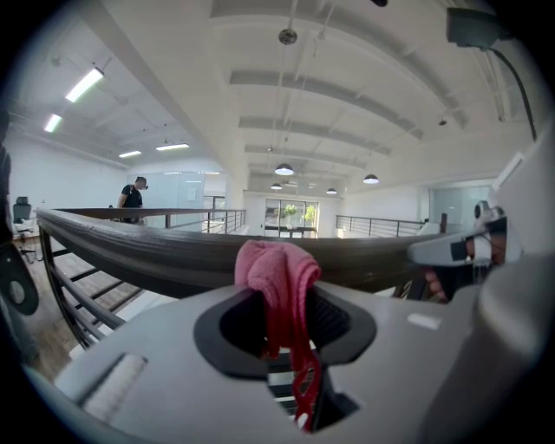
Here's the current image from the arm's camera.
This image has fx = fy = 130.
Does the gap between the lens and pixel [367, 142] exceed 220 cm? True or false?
True.
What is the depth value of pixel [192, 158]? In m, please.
4.145 m.
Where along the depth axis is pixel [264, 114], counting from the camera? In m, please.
3.068 m.
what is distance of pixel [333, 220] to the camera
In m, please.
7.282 m.
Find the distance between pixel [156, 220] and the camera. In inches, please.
142.0 in.
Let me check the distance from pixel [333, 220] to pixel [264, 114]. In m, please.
6.343 m.
